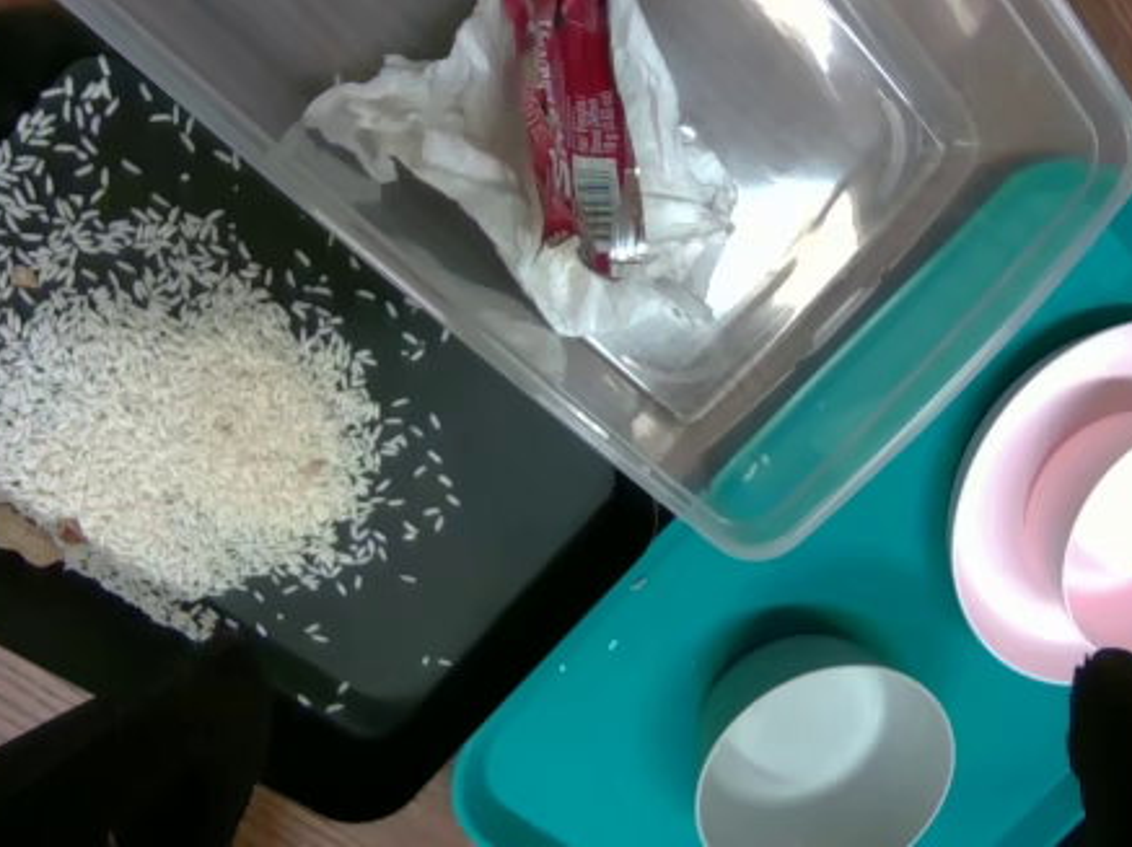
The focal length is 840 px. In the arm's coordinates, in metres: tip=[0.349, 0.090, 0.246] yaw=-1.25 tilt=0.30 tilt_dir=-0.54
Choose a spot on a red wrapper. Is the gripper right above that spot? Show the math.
Red wrapper: at (553, 9)
Where the gripper would land: (530, 322)
Gap right in the picture ≈ 0.009 m
Gap up in the picture ≈ 0.103 m
Picture right, in the arm's axes = (cos(yaw), sin(yaw)) = (cos(-1.25), sin(-1.25)) = (0.315, -0.949)
Picture up, in the arm's axes = (-sin(yaw), cos(yaw)) = (0.949, 0.315)
Move = gap right * picture right + gap up * picture up = 0.009 * (0.315, -0.949) + 0.103 * (0.949, 0.315) = (0.101, 0.024) m
New position = tip + move = (0.349, 0.090) + (0.101, 0.024) = (0.450, 0.114) m
Length of the move = sqrt(0.101^2 + 0.024^2) = 0.104 m
Lined up (within 0.02 m)? 0.104 >= 0.02, so no
